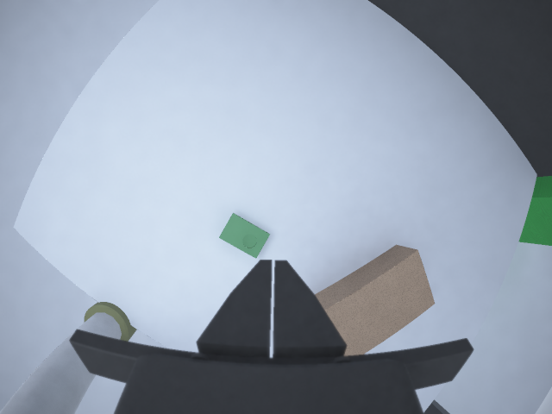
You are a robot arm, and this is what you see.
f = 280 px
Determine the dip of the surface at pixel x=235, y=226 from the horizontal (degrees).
about 0°
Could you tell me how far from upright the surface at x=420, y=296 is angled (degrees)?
about 90°
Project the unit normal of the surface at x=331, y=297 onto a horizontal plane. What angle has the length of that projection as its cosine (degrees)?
about 0°
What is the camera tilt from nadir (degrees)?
about 8°
